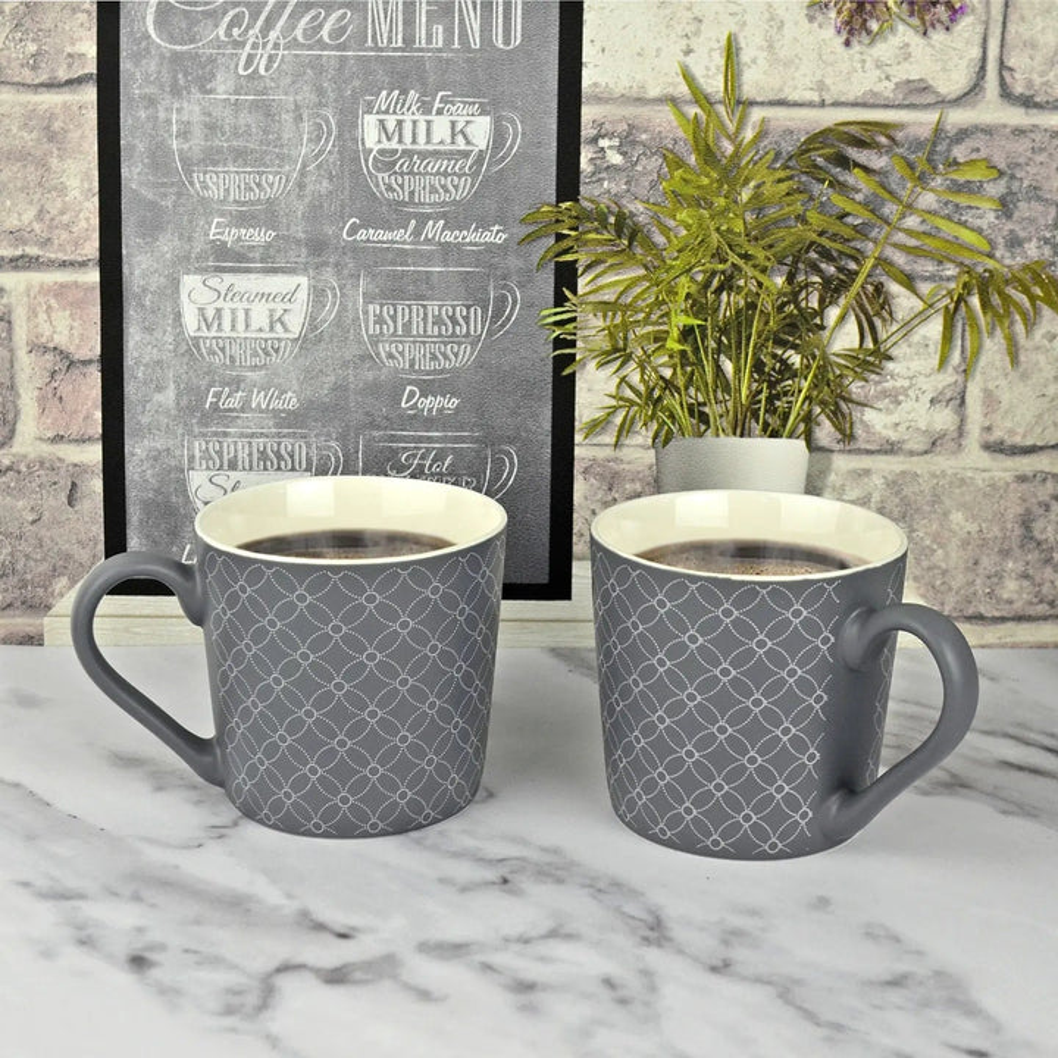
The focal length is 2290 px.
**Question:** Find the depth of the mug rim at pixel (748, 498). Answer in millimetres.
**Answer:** 746mm

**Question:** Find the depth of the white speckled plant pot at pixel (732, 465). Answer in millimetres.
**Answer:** 814mm

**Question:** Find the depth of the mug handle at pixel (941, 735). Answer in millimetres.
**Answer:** 663mm

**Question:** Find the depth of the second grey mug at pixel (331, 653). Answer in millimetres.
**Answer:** 685mm

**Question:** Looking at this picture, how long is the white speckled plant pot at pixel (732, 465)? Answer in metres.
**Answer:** 0.054m

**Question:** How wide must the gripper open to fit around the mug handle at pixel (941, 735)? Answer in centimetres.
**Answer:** 4.1cm

